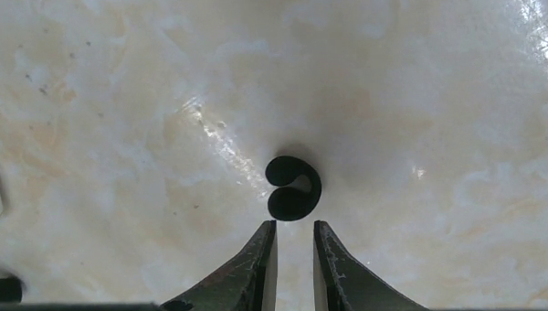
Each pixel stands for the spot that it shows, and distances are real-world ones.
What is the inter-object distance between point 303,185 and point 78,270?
152 millimetres

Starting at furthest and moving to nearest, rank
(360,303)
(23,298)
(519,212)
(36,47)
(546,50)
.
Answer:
(23,298) > (36,47) > (519,212) > (546,50) > (360,303)

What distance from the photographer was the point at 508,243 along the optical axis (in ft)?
0.51

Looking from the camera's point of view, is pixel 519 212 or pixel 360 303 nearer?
pixel 360 303

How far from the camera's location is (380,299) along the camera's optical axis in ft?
0.25

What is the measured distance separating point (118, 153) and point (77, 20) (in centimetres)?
5.6

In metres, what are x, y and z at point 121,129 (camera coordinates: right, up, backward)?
(-0.065, 0.011, -0.177)

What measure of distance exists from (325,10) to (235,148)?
0.07 metres

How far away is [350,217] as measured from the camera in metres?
0.17

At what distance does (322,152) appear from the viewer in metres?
0.16

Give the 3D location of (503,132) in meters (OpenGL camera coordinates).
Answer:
(0.082, 0.008, -0.135)

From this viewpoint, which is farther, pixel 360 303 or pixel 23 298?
pixel 23 298

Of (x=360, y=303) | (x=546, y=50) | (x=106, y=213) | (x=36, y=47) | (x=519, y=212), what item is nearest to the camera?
(x=360, y=303)

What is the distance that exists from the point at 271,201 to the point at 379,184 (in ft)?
0.15

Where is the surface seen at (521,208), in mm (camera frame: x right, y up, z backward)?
(97, -20, -146)

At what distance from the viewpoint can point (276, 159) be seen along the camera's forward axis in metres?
0.16

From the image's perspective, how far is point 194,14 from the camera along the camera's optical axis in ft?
0.48

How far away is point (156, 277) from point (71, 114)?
9.5cm

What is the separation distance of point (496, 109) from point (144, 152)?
0.468 feet

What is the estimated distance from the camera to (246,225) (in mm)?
184

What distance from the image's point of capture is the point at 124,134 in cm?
17.7

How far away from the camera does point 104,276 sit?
0.23 metres

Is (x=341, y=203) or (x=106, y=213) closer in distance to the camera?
(x=341, y=203)
